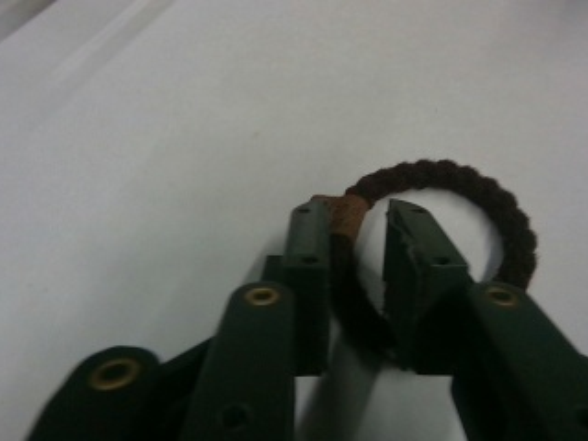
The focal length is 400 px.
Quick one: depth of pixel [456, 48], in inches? 6.1 in
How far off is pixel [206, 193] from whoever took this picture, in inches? 4.9 in
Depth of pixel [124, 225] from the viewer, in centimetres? 12.1 cm
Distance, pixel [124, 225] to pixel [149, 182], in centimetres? 1.5 cm
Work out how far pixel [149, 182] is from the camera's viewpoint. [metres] 0.127 m
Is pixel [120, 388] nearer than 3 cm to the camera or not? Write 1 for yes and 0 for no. 0
